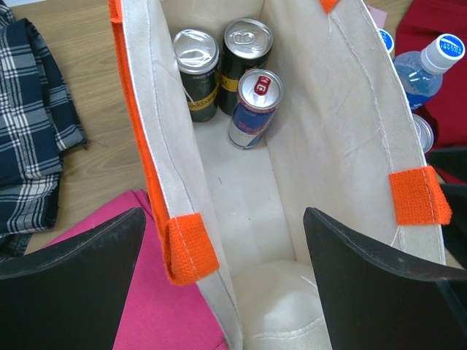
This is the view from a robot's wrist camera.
If the gripper were directly over the Pocari Sweat bottle at (420, 69) but should be over the beverage can at (195, 47), which way should it shift to correct the error, left or right?
=> left
Would pushing the Pocari Sweat bottle at (420, 69) to the right, as seen from the camera, move it toward the beverage can at (195, 47)?
=> no
